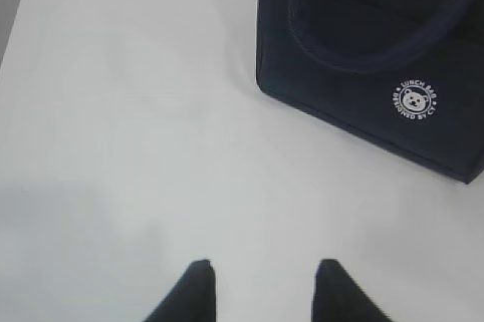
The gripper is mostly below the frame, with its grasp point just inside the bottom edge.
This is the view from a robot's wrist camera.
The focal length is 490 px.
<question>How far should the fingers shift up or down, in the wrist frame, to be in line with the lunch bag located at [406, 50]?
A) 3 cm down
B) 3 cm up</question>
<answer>B</answer>
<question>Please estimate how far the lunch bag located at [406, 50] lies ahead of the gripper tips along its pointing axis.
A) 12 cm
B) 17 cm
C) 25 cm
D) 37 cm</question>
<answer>C</answer>
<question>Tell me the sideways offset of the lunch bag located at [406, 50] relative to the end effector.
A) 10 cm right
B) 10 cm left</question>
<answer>A</answer>
